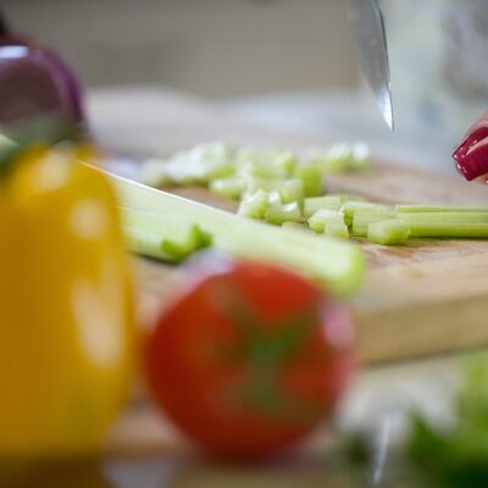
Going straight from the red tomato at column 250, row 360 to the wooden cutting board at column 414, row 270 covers twenty-two centimetres.
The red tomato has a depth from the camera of sixty-seven centimetres.
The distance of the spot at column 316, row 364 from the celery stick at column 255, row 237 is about twenty centimetres.
